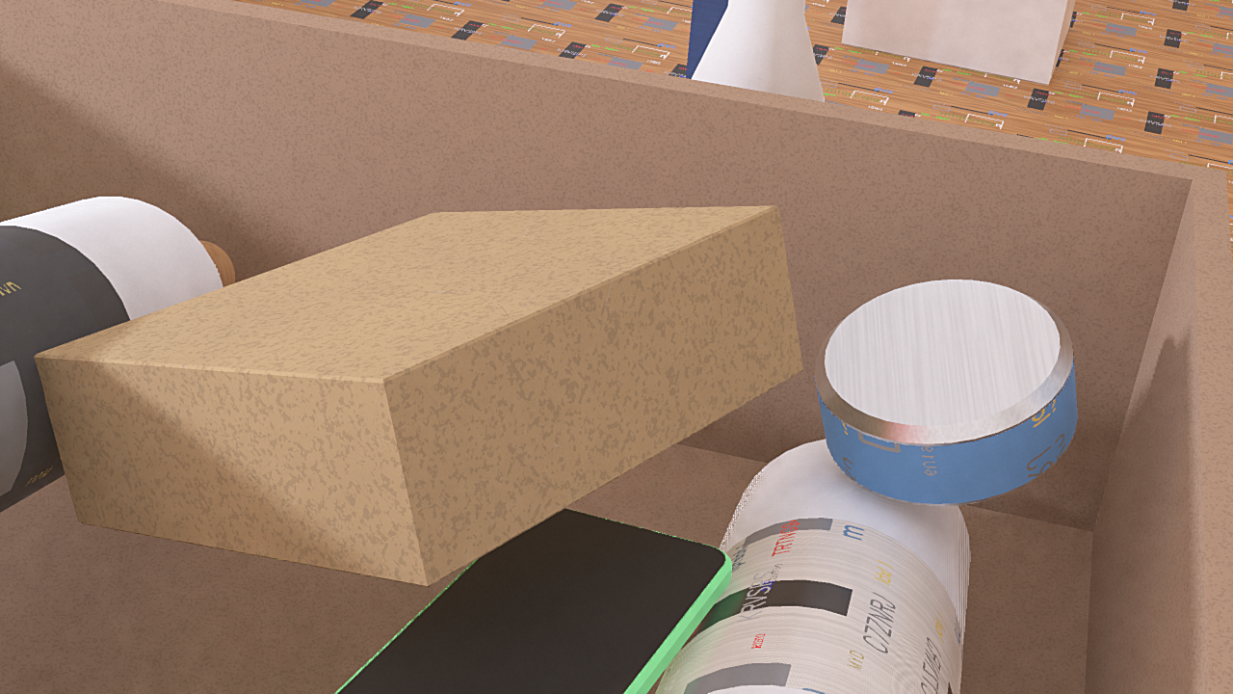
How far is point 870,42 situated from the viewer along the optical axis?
314.3cm

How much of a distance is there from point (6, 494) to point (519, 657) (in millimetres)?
169

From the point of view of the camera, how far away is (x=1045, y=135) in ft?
9.528

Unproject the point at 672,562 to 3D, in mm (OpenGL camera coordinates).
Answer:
(17, -65, -516)

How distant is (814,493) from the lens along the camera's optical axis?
22.39 inches

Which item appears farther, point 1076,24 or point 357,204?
point 1076,24

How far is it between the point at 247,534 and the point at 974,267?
0.322m

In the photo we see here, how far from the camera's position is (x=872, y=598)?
1.635 feet

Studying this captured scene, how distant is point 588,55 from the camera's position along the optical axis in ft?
10.023

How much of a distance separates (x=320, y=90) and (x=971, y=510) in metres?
0.324

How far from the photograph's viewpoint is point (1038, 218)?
2.140ft

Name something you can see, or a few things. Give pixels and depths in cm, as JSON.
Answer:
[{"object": "box", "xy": [424, 384], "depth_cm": 42.6}, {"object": "can", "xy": [947, 392], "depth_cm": 55.1}]

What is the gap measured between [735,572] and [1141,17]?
309.6 cm

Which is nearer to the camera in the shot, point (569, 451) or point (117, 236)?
point (569, 451)

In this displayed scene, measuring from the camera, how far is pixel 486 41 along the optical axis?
307.5 centimetres

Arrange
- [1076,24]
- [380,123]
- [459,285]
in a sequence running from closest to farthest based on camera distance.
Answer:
[459,285]
[380,123]
[1076,24]

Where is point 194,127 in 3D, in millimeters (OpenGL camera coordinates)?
(-180, 93, -731)

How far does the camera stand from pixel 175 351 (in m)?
0.486
